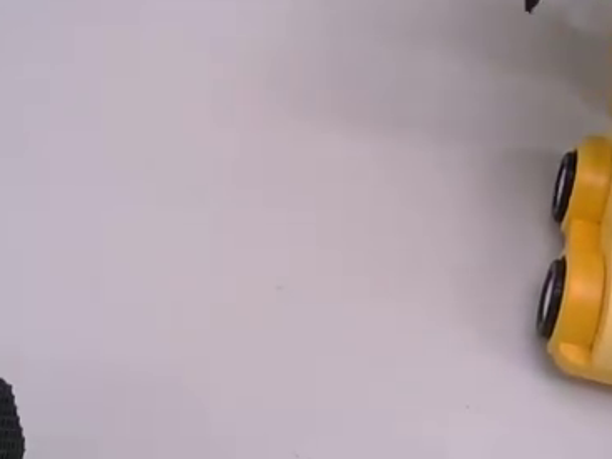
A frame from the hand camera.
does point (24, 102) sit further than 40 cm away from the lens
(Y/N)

N.

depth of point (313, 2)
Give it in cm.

Around 33.3 cm.

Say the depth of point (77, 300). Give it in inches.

Around 9.8 in.

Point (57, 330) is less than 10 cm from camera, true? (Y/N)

N.

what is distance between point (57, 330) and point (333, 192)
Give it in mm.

Around 117 mm.

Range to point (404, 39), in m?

Around 0.312 m.

